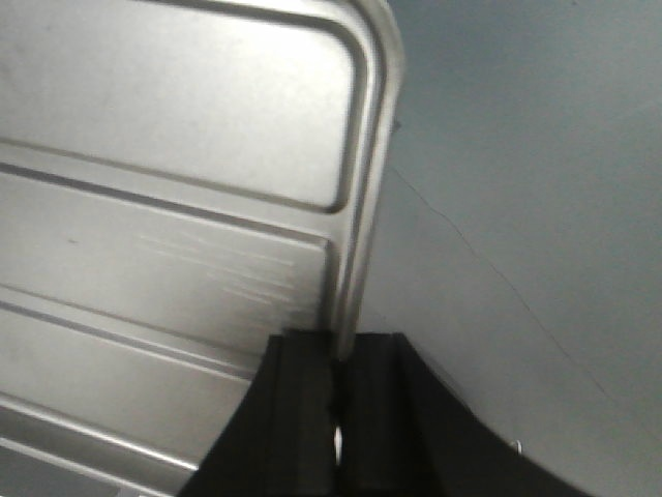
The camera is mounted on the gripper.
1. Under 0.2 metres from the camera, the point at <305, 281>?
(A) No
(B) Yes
B
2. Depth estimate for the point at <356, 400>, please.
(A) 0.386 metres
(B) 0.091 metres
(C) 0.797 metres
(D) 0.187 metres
B
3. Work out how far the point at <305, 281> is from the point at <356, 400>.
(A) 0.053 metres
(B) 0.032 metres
B
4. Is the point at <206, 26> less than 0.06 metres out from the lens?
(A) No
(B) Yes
A
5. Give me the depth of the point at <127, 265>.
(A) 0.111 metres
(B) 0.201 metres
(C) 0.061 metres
A
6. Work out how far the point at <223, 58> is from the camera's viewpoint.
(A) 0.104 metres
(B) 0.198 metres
A
